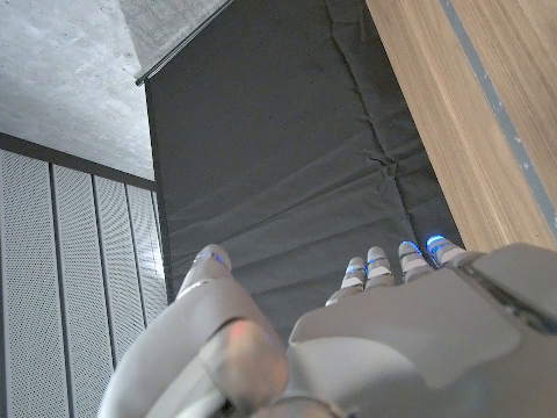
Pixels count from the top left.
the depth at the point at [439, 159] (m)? 0.413 meters
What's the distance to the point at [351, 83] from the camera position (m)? 0.670 meters
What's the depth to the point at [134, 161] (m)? 1.756 meters
